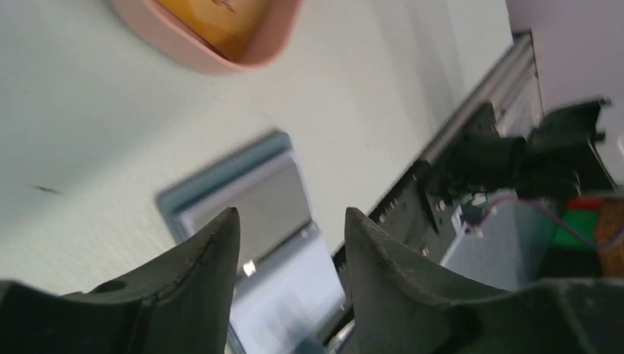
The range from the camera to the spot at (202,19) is 21.3 centimeters.
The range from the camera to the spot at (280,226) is 25.8 centimeters.
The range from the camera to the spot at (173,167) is 21.5 centimeters.
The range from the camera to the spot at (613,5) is 53.1 centimeters.
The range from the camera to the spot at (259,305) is 25.5 centimeters.
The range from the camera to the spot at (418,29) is 39.1 centimeters.
